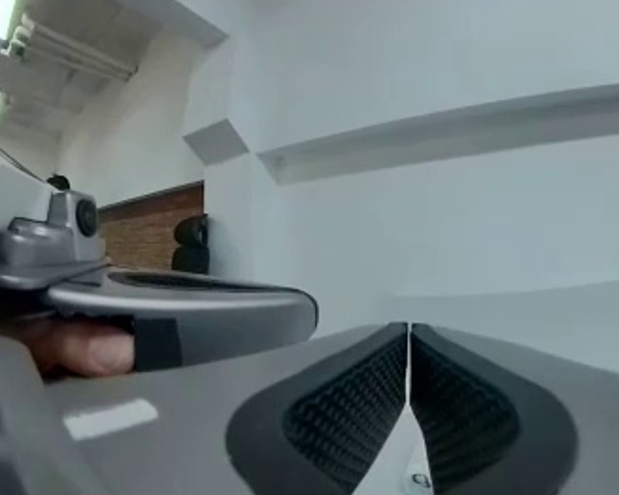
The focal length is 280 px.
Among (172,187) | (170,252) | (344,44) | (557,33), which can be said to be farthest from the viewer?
(170,252)

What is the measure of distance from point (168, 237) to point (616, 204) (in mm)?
2720

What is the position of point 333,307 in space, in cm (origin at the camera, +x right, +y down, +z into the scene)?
(10.2, 27.8, 137.6)

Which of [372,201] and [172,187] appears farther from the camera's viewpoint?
[172,187]

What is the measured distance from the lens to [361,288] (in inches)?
50.09

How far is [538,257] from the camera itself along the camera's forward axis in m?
0.800

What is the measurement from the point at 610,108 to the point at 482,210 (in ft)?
2.147

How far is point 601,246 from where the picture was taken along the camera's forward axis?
0.650m

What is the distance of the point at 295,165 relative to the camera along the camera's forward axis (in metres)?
1.455

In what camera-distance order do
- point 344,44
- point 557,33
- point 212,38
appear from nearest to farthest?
point 557,33 < point 344,44 < point 212,38

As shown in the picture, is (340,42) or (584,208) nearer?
(584,208)

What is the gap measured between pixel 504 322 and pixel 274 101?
142.2 cm

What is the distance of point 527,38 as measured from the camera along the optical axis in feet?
2.018

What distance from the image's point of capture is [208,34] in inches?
51.65

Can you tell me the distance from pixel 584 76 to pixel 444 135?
57.9 centimetres

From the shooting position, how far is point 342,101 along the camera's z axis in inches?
43.48

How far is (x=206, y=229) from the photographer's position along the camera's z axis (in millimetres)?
1620

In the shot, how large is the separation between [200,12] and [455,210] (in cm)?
151.4

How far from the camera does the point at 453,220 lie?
98.9 cm

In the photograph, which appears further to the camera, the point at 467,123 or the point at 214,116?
the point at 214,116

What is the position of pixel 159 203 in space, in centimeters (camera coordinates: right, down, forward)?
(-123.1, -31.3, 238.8)

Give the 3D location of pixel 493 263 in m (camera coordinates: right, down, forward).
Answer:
(0.658, 0.085, 0.908)

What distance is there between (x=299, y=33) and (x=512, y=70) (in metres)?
1.073
